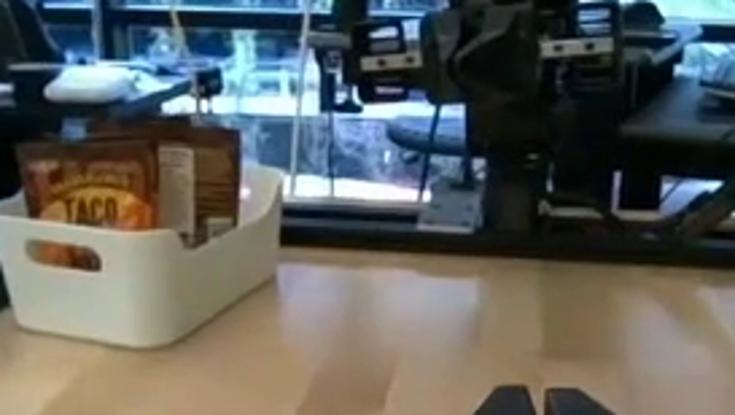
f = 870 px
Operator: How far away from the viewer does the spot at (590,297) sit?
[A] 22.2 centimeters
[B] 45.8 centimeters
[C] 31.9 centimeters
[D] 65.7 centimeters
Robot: [D]
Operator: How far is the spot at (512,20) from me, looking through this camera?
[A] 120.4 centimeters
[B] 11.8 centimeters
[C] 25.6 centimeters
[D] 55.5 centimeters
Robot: [D]
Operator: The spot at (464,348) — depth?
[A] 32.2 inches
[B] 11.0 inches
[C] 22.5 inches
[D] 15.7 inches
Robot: [C]
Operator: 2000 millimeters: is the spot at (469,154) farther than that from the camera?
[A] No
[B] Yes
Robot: [A]
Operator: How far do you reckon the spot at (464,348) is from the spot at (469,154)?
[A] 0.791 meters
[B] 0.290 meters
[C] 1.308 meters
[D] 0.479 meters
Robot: [B]
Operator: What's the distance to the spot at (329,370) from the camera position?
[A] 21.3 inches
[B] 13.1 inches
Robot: [A]
